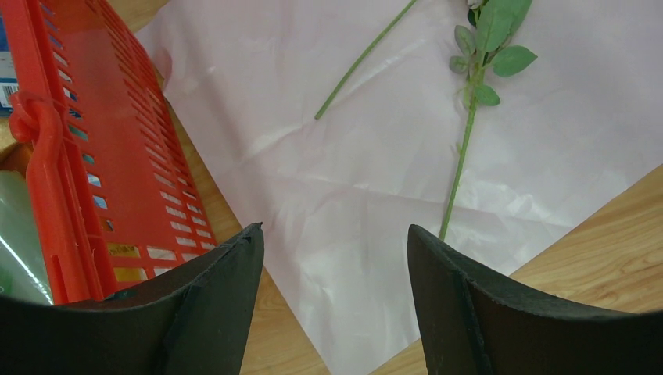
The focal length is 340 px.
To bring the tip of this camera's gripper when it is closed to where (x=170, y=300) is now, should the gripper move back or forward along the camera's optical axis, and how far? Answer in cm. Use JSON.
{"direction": "back", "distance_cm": 8.1}

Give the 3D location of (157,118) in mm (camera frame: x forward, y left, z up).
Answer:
(366, 196, 79)

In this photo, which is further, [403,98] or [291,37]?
[291,37]

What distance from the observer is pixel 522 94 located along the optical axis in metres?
0.381

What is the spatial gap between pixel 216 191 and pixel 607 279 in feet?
1.378

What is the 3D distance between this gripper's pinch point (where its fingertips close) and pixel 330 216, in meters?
0.224

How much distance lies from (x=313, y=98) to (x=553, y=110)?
27.3cm

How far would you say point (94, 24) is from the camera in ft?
1.003

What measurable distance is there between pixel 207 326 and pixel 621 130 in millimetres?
445

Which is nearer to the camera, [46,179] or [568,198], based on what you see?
[46,179]

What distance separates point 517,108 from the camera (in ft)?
1.238

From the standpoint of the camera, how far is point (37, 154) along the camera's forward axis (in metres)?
0.150

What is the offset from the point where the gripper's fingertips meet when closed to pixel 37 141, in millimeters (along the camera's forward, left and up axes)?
(10, 142, 41)

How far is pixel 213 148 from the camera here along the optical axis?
1.316ft

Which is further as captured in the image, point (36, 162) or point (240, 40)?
point (240, 40)

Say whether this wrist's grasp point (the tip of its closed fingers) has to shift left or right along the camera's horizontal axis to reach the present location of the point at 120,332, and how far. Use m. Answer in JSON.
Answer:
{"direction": "left", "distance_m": 0.031}

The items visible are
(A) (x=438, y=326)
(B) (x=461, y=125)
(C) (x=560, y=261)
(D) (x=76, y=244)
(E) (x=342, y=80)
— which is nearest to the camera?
(A) (x=438, y=326)

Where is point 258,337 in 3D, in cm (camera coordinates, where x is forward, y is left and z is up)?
(35.1, 8.3, -15.3)

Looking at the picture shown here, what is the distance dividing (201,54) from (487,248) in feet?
1.339

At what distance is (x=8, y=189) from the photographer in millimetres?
250

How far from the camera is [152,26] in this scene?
1.520ft

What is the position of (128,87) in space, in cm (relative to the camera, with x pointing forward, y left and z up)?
(32.6, 20.3, 10.1)

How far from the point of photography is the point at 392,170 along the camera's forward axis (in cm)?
37.8

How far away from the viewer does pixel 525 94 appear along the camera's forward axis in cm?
38.1

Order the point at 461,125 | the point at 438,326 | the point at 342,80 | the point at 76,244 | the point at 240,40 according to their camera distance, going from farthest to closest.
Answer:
the point at 240,40 → the point at 342,80 → the point at 461,125 → the point at 76,244 → the point at 438,326

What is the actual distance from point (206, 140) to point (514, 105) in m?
0.358

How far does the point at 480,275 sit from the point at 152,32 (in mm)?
530
